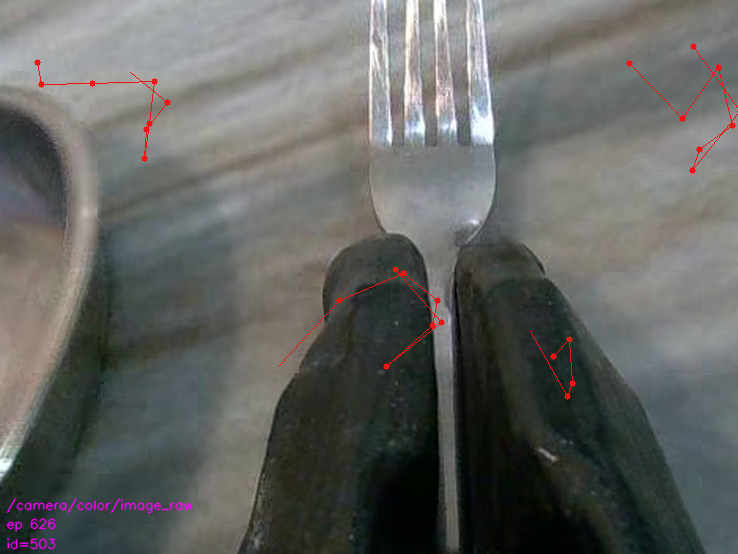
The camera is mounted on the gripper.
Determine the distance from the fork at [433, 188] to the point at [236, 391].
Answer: approx. 2.0 inches
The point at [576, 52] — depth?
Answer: approx. 5.0 inches
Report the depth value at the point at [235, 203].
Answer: approx. 5.4 inches
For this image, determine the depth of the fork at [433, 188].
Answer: approx. 4.8 inches
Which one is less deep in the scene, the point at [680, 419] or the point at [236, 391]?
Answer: the point at [680, 419]
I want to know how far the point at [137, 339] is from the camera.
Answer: approx. 5.0 inches
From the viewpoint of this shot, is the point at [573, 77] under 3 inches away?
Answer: no
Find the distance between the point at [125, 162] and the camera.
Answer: approx. 6.3 inches
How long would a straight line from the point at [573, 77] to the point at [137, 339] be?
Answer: approx. 3.9 inches
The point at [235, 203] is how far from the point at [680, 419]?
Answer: approx. 3.7 inches
